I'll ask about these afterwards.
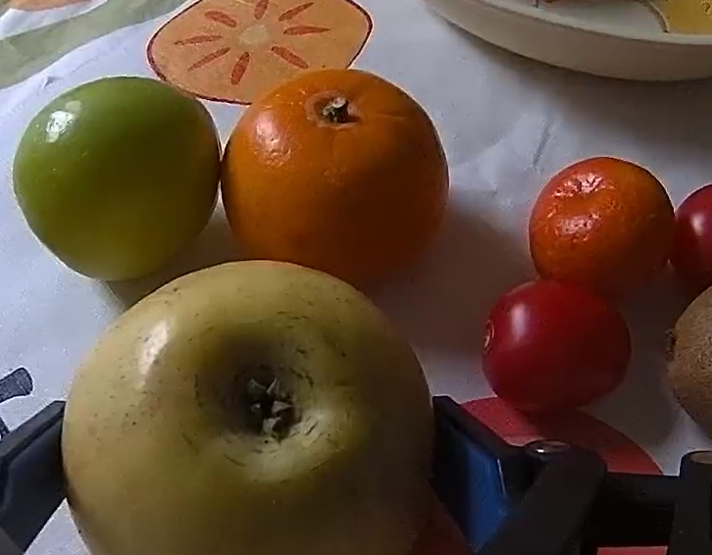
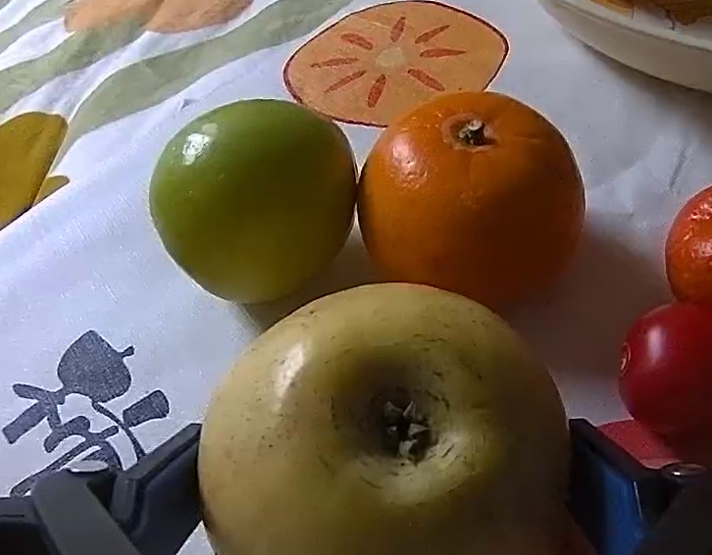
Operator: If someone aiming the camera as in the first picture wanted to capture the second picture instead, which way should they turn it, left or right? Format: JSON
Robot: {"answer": "left"}
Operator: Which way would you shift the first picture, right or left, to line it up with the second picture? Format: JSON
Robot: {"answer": "right"}
